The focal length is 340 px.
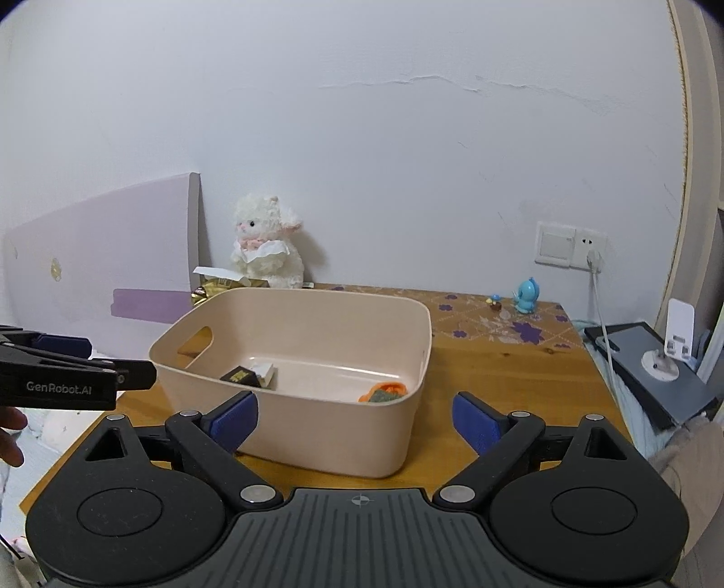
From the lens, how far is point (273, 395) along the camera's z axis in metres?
0.262

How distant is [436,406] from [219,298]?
329 mm

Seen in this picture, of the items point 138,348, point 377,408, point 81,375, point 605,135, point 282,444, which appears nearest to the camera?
point 81,375

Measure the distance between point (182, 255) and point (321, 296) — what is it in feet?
1.625

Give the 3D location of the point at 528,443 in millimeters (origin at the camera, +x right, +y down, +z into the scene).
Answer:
(43, 32, 75)

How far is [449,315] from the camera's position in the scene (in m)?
0.630

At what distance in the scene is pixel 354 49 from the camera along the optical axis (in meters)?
0.528

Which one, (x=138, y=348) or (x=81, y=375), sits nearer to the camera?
(x=81, y=375)

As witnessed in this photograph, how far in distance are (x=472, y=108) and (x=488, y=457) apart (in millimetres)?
674

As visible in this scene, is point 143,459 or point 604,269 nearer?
point 143,459

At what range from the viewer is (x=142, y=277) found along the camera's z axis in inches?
30.68

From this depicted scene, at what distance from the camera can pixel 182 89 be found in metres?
0.616

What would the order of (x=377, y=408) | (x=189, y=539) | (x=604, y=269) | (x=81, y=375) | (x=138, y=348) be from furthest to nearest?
(x=138, y=348) > (x=604, y=269) > (x=377, y=408) > (x=81, y=375) > (x=189, y=539)

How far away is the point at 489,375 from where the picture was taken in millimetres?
463

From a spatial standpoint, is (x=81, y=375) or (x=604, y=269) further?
(x=604, y=269)

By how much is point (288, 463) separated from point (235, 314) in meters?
0.243

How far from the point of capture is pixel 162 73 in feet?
1.960

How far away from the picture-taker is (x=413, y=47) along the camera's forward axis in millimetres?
505

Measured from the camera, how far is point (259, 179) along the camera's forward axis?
0.700 m

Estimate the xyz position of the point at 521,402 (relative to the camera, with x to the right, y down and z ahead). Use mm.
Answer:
(214, 113, 406)

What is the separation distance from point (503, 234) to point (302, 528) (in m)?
0.705

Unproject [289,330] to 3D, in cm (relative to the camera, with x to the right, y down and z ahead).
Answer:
(-10.2, 1.8, 47.6)

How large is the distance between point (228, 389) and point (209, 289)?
40.7 cm
